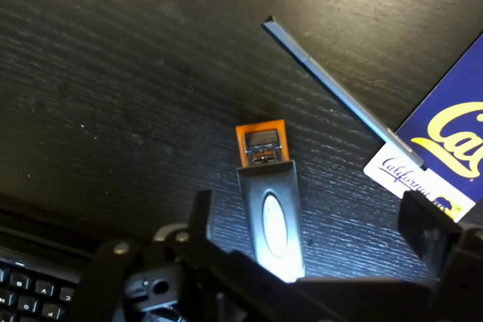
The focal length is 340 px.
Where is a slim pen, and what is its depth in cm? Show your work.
Location: (340, 91)
Opposite edges: (266, 20), (419, 167)
Size in the image = √((419 − 266)² + (167 − 20)²) = 212 px
Physical size ≈ 15.1 cm
Depth = focal length × physical size / size in the image = 340 × 15.1 / 212 = 24.2 cm
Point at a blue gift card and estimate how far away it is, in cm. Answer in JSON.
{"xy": [462, 126], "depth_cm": 25.0}
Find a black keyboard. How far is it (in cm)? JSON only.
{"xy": [3, 300], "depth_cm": 27.0}
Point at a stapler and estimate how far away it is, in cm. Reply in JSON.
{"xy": [270, 211], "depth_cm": 18.7}
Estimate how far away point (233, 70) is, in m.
0.240
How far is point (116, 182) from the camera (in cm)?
27.2
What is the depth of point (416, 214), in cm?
14.6
